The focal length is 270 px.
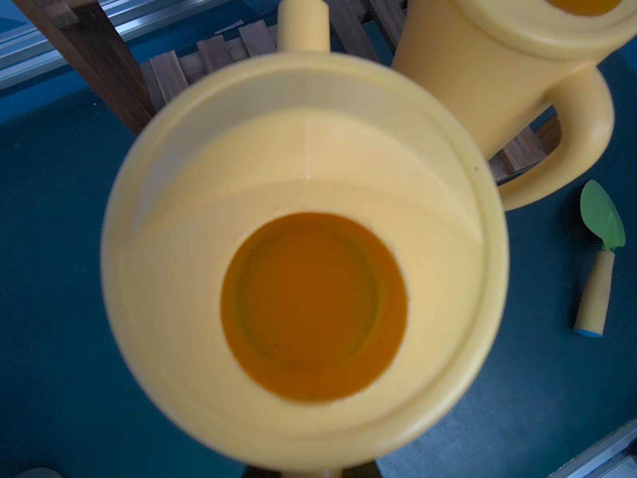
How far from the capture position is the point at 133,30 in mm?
351

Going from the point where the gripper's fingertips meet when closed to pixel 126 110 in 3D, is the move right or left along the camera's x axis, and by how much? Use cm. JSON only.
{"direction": "left", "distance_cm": 11.5}

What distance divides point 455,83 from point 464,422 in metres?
0.348

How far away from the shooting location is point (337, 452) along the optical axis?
0.171 ft

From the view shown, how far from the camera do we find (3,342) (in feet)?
1.008

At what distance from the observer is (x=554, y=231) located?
0.371 metres

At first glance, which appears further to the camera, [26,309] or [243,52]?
[26,309]

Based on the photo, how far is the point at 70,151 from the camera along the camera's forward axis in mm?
368

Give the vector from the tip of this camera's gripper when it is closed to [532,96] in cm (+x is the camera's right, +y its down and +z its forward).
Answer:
(9.7, -11.4, 3.1)

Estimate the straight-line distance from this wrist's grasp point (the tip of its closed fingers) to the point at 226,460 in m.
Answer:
0.289

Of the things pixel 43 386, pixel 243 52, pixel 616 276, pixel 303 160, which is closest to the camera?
pixel 303 160

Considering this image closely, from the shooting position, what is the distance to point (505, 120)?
138mm

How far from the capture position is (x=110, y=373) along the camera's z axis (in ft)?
1.003

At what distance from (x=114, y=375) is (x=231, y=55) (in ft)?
1.145

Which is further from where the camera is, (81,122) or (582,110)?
(81,122)

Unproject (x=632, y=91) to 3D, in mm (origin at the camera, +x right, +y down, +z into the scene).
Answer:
(478, -210, 424)

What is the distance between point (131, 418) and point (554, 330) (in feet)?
1.733

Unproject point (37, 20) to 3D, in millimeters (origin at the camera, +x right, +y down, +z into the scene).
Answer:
(-108, -79, 105)

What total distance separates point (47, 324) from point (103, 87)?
0.322 meters

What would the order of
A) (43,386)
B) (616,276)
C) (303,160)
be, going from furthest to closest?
(616,276)
(43,386)
(303,160)

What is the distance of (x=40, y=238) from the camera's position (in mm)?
338

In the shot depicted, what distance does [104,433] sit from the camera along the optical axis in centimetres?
29.2

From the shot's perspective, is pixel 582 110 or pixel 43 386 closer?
pixel 582 110

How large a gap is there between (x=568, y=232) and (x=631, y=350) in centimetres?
15.6

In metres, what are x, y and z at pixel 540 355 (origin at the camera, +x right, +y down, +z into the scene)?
(0.280, 0.138, 0.334)

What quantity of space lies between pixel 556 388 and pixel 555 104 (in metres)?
0.360

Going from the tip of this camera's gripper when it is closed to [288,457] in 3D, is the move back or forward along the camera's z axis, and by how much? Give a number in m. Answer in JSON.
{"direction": "back", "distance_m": 0.042}
